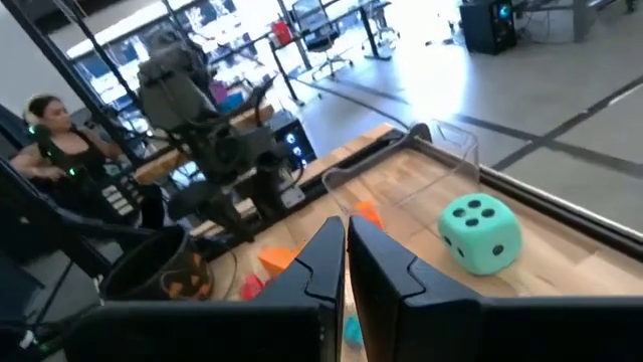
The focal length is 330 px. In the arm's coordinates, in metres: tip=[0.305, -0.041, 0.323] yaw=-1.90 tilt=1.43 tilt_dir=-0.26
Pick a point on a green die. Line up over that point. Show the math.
Green die: at (478, 226)
Where the gripper would land: below the picture
Offset right in the picture: about 0.093 m
Offset up in the picture: about 0.251 m
Picture right, in the arm's axes = (cos(yaw), sin(yaw)) = (cos(-1.90), sin(-1.90)) = (-0.323, -0.946)
Picture up, in the arm's axes = (-sin(yaw), cos(yaw)) = (0.946, -0.323)
Move = offset right * picture right + offset up * picture up = 0.093 * (-0.323, -0.946) + 0.251 * (0.946, -0.323) = (0.207, -0.169) m
New position = tip + move = (0.305, -0.041) + (0.207, -0.169) = (0.512, -0.210) m
Length of the move = sqrt(0.207^2 + (-0.169)^2) = 0.267 m
Lined up before moving (within 0.02 m)? 0.267 >= 0.02, so no
